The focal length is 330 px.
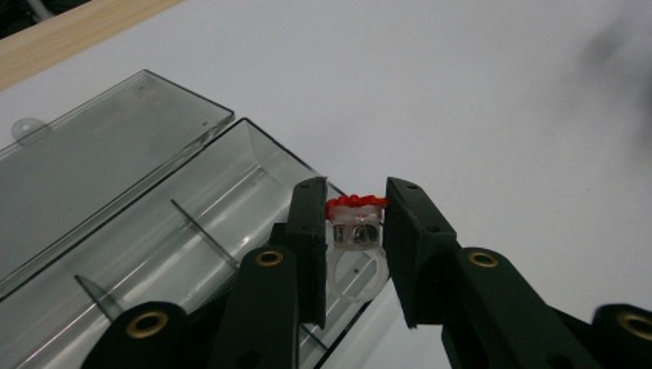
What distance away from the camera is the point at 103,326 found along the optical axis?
0.591ft

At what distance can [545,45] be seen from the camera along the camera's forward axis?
323 millimetres

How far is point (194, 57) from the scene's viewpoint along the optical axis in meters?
0.295

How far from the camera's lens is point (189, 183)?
20.0 centimetres

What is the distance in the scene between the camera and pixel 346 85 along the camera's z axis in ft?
0.929

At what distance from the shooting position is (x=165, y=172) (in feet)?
0.612

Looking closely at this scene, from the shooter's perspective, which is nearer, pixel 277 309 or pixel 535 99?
pixel 277 309

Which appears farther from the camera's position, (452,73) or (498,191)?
(452,73)

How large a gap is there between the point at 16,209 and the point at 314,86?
0.219 m

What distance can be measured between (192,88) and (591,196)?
0.317 meters

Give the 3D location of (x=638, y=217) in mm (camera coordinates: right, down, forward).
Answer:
(221, 24, 232)

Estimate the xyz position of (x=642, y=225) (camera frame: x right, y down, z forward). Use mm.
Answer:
(220, 29, 229)

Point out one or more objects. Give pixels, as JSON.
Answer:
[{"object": "clear plastic box", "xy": [153, 223]}]

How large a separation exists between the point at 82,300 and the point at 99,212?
51 millimetres

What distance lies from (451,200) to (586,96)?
0.178 m

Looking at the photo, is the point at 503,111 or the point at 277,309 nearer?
the point at 277,309

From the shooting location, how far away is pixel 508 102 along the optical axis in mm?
282

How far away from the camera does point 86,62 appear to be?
286 millimetres
